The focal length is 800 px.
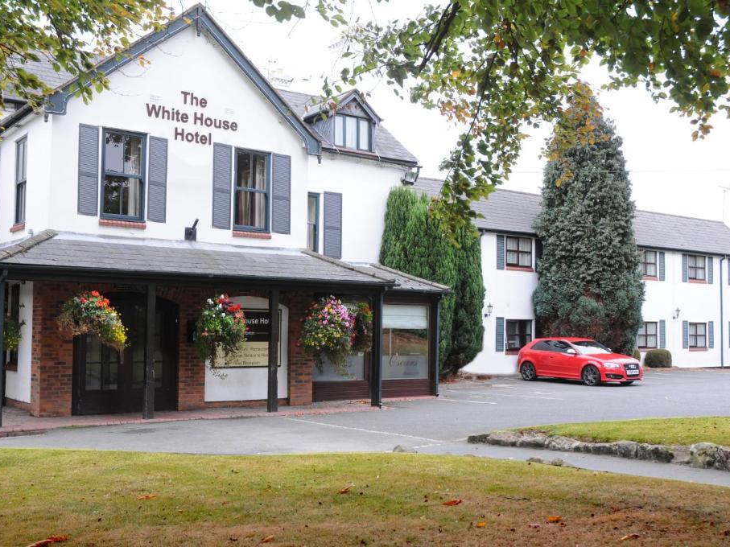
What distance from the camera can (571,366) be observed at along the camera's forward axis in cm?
2716

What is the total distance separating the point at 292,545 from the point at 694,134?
20.4 ft

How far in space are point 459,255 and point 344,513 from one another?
66.2ft

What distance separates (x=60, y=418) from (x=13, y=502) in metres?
8.56

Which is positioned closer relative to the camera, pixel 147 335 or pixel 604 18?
pixel 604 18

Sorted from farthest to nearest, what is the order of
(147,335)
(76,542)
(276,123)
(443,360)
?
(443,360) > (276,123) > (147,335) > (76,542)

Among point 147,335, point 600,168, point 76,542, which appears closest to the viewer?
point 76,542

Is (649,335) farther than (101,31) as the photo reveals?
Yes

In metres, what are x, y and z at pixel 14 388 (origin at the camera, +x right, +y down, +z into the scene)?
(-7.34, 2.42, 16.65)

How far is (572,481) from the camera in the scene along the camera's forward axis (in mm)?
7852

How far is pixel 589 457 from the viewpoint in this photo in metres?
10.7

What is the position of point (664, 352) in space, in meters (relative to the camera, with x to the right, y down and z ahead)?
(13.25, 3.51, 35.50)

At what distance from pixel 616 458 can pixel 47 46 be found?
8.93 meters

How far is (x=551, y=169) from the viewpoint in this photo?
32215 millimetres

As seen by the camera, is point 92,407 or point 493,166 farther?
point 92,407

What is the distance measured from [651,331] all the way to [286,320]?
75.9ft

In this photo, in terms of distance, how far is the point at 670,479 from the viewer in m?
8.50

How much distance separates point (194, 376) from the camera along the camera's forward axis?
17.1m

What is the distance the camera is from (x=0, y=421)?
13.8 metres

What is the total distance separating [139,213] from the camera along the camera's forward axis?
16681 mm

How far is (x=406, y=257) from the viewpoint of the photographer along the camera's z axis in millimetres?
25236

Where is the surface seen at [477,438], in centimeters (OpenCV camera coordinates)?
(174, 254, 1235)

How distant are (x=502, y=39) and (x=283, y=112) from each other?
10.4 metres
